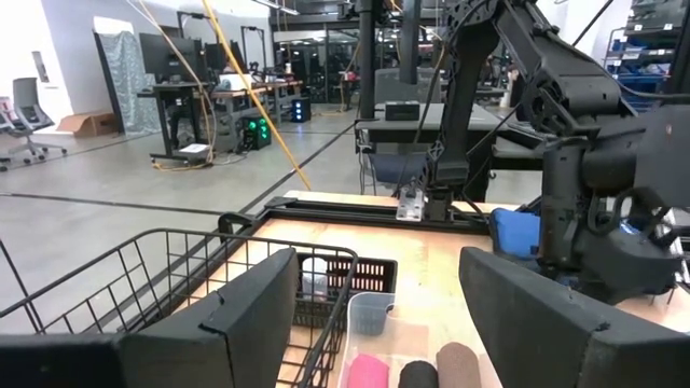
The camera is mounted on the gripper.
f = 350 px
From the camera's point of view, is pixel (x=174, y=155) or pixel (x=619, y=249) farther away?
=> pixel (x=174, y=155)
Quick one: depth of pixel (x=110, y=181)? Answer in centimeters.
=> 360
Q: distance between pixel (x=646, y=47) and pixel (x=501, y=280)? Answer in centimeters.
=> 606
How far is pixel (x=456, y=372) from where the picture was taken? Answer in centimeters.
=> 32
